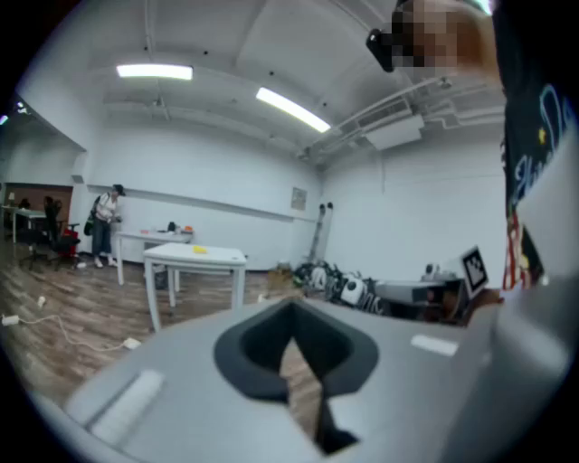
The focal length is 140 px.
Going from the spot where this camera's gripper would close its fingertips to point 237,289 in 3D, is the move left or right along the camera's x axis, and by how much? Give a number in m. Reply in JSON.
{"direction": "left", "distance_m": 0.465}

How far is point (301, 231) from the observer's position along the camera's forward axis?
144.83 inches

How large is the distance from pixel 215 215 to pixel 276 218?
138.8 centimetres

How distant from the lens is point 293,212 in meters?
3.445

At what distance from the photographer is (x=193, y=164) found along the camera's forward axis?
220.5 centimetres

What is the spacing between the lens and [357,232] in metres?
2.720

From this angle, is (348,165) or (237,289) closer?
(237,289)

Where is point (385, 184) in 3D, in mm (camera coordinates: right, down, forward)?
(1843, -917, 2266)

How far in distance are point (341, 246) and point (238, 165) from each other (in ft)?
9.586

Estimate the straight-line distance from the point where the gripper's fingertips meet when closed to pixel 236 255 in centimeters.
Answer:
125.3

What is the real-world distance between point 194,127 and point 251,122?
124.1 cm

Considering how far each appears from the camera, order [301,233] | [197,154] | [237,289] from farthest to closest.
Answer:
[301,233] > [197,154] > [237,289]

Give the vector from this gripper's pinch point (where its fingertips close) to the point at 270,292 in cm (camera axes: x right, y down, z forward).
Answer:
(-34.8, 99.9, 209.0)

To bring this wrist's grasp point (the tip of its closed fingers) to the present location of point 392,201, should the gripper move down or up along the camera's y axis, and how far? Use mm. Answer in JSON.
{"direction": "up", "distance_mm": 605}

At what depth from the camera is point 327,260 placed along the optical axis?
3.330 metres

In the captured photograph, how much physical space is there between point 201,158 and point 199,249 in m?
2.242

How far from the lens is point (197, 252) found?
1062 millimetres

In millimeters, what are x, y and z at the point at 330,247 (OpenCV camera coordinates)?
(991, 407, 3315)

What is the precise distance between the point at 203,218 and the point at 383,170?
12.355ft

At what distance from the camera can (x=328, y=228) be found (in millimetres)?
3400

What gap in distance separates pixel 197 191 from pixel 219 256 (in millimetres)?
1983

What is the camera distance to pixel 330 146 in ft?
9.026

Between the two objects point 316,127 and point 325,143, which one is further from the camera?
point 325,143

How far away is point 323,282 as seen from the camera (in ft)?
8.179

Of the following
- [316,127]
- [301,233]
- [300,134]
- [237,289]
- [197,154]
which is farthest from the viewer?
[301,233]

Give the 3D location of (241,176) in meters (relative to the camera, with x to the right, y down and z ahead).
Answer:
(-1.069, -1.169, 2.721)

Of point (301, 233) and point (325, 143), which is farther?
point (301, 233)
